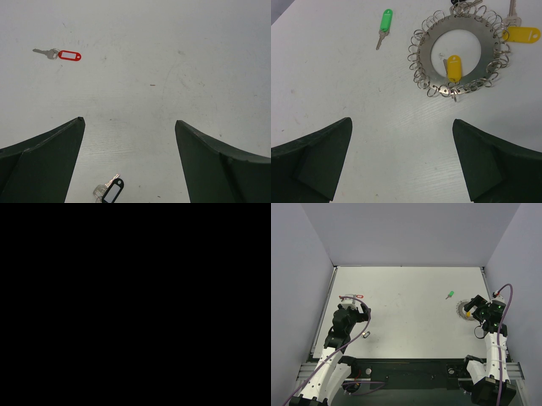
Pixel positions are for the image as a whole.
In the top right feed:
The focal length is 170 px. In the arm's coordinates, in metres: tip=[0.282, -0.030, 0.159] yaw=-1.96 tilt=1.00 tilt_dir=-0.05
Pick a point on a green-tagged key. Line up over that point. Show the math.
Green-tagged key: at (383, 28)
Going straight down, the gripper lands at: (444, 116)
Error right in the image ≈ -0.126 m
Error up in the image ≈ 0.180 m
Image right, in the arm's axes = (cos(yaw), sin(yaw)) = (cos(-1.96), sin(-1.96)) = (-0.379, -0.925)
Image up, in the arm's axes = (-sin(yaw), cos(yaw)) = (0.925, -0.379)
Move = error right · image right + error up · image up = -0.126 · (-0.379, -0.925) + 0.180 · (0.925, -0.379) = (0.214, 0.048) m
Target = tip + move = (0.282, -0.030) + (0.214, 0.048) = (0.496, 0.018) m
Length of the move = √(0.214² + 0.048²) = 0.219 m
Lined up to begin with (within 0.02 m)? 0.219 ≥ 0.02, so no
